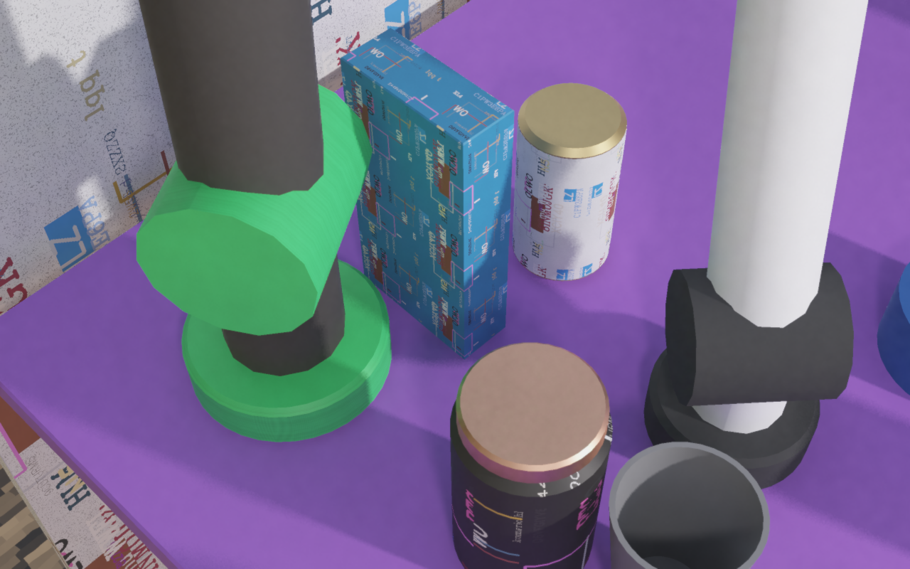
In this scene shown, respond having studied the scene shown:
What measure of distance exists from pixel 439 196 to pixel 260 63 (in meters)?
0.16

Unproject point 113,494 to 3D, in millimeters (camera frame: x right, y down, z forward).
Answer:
(-199, 123, 663)

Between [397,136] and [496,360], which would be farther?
[397,136]

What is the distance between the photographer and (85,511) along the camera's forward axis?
99.0 centimetres

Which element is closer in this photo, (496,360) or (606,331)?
(496,360)

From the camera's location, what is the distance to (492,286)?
0.69m

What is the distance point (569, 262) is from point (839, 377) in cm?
20.6

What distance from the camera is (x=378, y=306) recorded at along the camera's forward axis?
705mm

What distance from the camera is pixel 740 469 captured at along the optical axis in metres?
0.55

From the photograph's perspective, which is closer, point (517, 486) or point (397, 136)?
point (517, 486)

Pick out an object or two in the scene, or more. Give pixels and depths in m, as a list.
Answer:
- box [433, 189]: 0.625 m

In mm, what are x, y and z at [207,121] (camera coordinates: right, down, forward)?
(-112, -74, 517)

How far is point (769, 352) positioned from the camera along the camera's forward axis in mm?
583

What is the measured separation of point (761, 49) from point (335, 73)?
0.48 meters

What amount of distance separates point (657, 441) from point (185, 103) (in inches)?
13.14

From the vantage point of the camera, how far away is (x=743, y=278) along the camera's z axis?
572mm

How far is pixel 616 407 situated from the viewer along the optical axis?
698 millimetres

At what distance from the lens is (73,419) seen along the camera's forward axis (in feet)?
2.28
